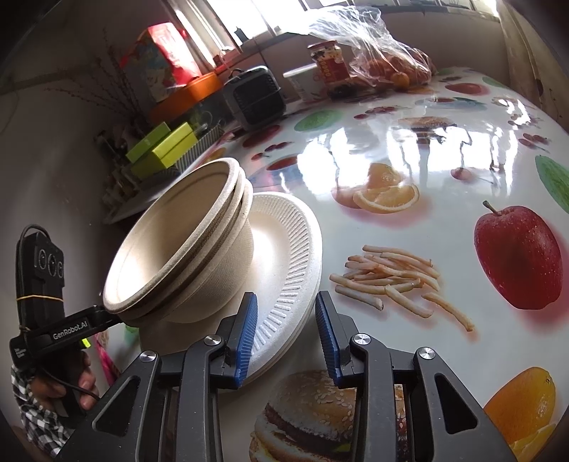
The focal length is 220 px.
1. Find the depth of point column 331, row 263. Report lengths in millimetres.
About 145 millimetres.
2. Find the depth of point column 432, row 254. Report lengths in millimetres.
About 114 millimetres.
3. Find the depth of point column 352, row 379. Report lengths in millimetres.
About 62 millimetres.
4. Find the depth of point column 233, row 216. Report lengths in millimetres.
About 109 millimetres.
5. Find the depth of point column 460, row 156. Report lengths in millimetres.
About 148 millimetres.
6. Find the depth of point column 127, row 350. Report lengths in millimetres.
About 181 millimetres.
